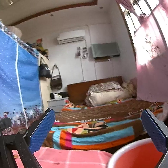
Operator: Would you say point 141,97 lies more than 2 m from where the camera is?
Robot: No.
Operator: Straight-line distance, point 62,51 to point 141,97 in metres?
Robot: 2.31 m.
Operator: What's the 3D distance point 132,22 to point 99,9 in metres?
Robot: 1.55 m.
